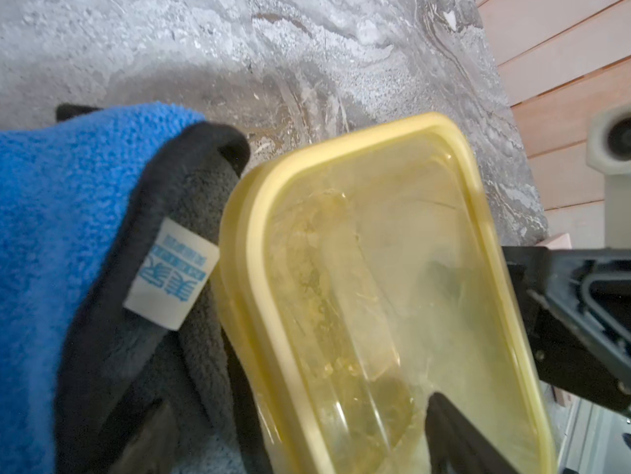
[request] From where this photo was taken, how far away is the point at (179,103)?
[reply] 13.5 cm.
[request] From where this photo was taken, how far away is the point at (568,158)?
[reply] 41.3 cm.
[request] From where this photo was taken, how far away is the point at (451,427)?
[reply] 8.5 cm.
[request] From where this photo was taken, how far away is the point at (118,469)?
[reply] 6.5 cm.
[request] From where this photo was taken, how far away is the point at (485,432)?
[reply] 14.3 cm.
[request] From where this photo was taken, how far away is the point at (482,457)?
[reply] 7.4 cm.
